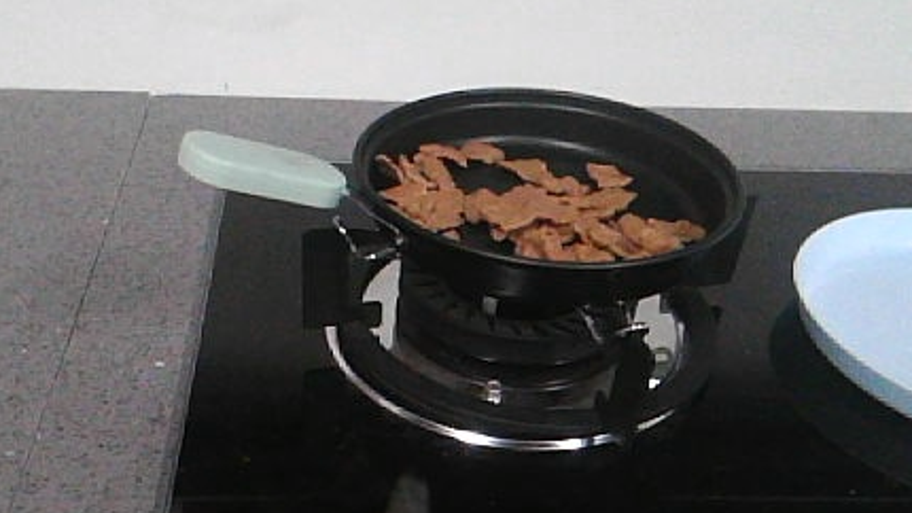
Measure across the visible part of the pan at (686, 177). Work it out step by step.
Real size ≈ 22.0 cm
Opposite edges: (184, 137), (742, 232)
Size in pixels = √((742 − 184)² + (232 − 137)²) = 566 px
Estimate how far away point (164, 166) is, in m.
0.625
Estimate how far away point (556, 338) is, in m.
0.436
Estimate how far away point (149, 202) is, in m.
0.592
